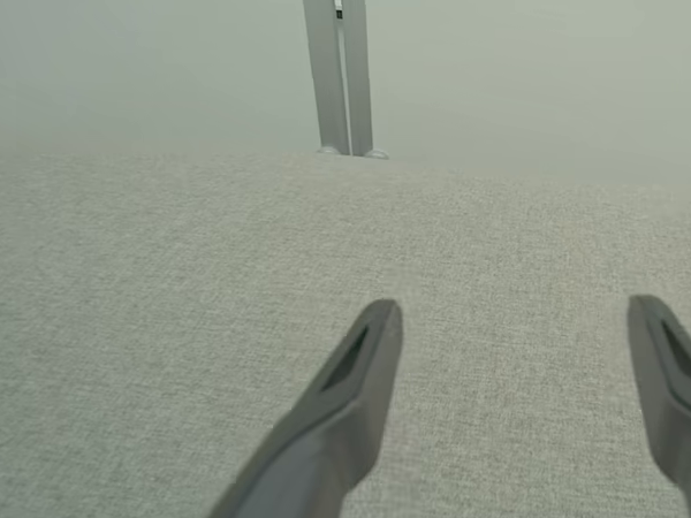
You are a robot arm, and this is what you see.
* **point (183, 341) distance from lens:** 11.3 inches
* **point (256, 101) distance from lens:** 33.4 inches
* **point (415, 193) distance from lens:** 16.1 inches
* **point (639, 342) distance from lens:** 3.5 inches
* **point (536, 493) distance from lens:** 7.8 inches
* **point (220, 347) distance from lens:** 11.0 inches
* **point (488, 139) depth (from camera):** 30.4 inches
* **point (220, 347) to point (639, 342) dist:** 8.6 inches
